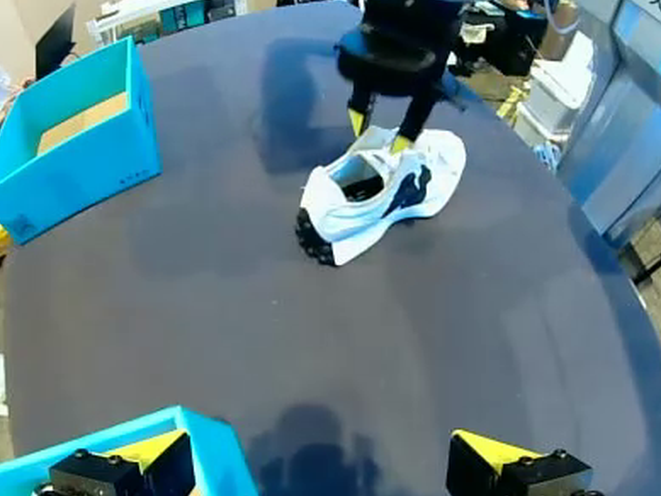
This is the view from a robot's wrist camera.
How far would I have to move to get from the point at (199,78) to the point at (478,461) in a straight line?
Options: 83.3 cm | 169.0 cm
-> 83.3 cm
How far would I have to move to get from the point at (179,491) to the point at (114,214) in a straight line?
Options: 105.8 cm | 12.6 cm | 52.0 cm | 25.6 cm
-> 52.0 cm
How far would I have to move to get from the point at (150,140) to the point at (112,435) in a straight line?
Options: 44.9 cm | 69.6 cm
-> 44.9 cm
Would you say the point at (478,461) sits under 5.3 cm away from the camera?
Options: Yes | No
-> No
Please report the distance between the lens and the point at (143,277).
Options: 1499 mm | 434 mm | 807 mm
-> 434 mm
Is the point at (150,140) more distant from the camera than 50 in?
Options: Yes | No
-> No
